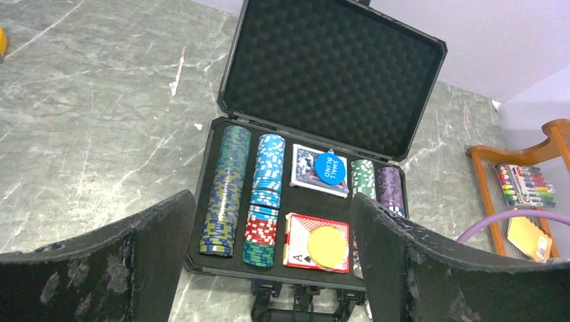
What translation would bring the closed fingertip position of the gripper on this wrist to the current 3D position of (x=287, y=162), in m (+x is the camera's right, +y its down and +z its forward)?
(0.010, -0.018, 0.271)

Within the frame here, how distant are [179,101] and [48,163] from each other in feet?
0.622

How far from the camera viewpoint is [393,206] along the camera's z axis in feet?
1.455

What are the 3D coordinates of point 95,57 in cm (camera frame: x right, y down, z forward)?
(-28.5, -15.9, 43.3)

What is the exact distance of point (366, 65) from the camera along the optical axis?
464 mm

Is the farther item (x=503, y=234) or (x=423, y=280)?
(x=503, y=234)

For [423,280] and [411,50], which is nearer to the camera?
[423,280]

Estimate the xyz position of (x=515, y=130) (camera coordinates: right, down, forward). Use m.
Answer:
(0.630, -0.088, 0.783)

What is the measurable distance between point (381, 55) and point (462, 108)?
0.420m

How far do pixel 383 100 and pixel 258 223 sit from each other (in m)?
0.297

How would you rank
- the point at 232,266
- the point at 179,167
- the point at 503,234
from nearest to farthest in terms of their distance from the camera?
the point at 232,266
the point at 179,167
the point at 503,234

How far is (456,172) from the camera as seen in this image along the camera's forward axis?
0.635 metres

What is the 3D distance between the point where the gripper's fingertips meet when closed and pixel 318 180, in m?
0.272

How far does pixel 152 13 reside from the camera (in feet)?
1.651

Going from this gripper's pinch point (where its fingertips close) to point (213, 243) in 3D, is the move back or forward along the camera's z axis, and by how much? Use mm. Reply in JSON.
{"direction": "forward", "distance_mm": 179}

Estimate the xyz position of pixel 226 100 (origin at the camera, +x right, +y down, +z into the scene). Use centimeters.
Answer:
(-8.3, -9.0, 42.0)

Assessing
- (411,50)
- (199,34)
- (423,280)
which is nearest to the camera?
(423,280)

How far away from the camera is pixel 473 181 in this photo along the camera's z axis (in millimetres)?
646

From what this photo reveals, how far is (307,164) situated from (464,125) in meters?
0.518

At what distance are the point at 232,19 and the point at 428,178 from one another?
0.509m

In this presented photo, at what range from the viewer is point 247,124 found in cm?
42.1

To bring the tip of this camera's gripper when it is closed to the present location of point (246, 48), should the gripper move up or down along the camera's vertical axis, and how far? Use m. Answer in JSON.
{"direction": "up", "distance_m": 0.180}

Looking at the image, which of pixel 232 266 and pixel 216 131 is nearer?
pixel 232 266

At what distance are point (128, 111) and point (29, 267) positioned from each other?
418 mm

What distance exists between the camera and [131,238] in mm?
87

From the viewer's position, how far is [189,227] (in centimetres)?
14.1

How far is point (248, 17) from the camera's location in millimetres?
401
